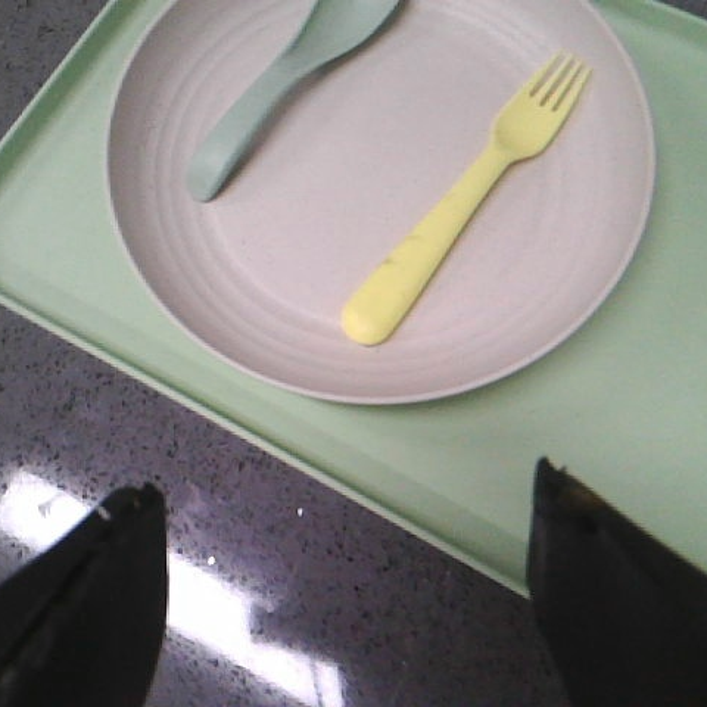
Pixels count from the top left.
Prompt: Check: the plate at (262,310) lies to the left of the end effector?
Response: yes

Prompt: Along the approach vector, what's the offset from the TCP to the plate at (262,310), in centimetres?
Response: 19.2 centimetres

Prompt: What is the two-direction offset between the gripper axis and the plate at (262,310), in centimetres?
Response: 3.3 centimetres left / 2.6 centimetres down

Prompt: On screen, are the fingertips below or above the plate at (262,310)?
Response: below

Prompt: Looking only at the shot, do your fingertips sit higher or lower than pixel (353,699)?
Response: higher

